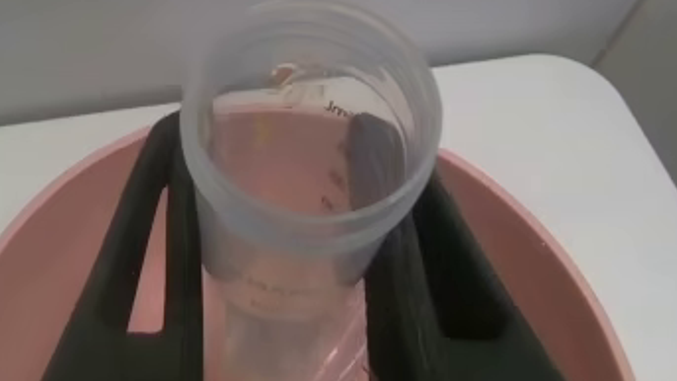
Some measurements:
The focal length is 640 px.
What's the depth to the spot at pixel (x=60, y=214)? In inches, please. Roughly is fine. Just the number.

6

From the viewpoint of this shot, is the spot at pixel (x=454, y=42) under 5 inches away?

no

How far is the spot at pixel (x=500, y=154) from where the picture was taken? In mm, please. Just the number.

269

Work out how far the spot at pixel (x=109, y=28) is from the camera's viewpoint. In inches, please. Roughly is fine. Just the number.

8

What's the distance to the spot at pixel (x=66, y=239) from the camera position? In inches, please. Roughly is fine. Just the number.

6

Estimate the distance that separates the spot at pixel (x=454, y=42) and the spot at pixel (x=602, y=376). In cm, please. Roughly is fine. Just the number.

16

